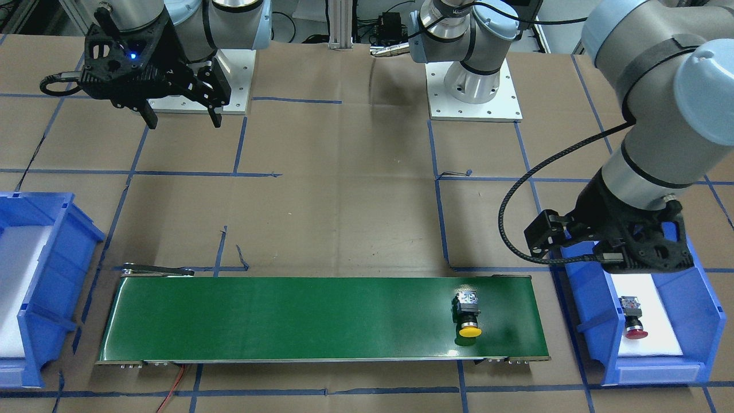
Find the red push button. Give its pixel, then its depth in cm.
(630, 305), 78.8 cm
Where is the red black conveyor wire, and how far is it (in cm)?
(182, 365), 72.1 cm
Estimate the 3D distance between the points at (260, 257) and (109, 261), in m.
0.308
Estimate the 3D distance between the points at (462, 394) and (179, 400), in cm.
51.4
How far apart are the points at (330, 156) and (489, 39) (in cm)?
46.8
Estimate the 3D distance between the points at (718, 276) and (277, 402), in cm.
97.9
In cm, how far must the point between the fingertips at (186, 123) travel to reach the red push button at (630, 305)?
86.7
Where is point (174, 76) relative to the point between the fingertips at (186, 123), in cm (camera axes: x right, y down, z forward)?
2.3, -4.0, -8.5
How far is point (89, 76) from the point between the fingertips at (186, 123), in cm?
17.8
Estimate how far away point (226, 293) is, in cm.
74.5
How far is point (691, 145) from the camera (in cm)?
33.6
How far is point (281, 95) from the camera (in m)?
1.092
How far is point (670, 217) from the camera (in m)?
0.384
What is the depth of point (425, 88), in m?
1.132
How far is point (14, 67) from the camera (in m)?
1.096
